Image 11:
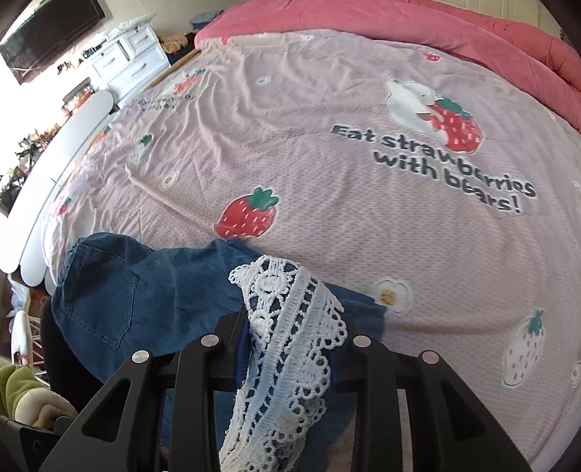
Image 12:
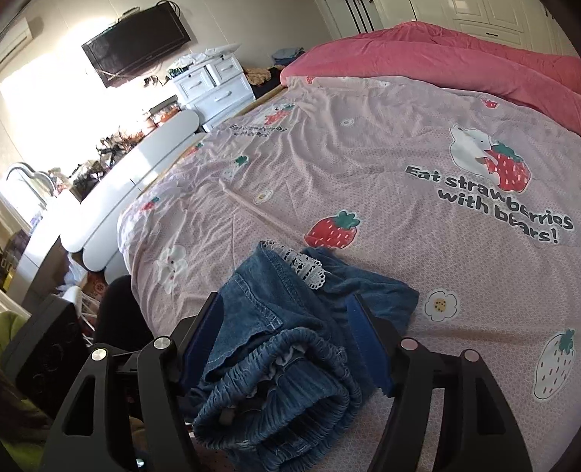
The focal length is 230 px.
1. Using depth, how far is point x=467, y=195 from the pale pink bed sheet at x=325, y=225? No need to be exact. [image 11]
approx. 0.15 m
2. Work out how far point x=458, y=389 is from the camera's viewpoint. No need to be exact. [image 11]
approx. 0.04 m
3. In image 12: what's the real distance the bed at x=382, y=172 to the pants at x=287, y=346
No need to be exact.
approx. 0.28 m
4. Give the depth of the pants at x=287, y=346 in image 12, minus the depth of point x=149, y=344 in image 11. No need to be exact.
-0.05 m
